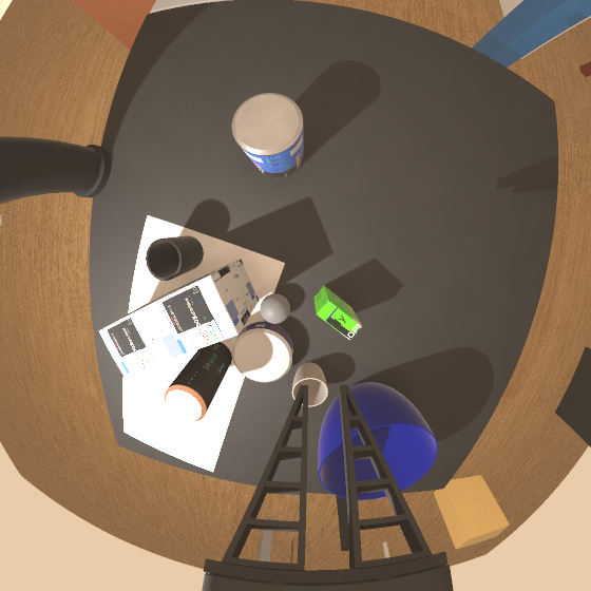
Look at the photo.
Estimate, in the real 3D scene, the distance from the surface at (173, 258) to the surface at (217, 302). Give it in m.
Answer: 0.163
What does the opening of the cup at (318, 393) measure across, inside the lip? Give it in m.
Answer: 0.046
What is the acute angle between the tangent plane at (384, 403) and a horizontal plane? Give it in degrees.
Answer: 86
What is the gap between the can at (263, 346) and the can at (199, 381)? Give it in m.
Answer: 0.010
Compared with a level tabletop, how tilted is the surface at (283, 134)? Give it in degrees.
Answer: 0
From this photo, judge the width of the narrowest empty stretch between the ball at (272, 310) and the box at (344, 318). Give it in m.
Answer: 0.033
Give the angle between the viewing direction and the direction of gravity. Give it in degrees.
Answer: 15
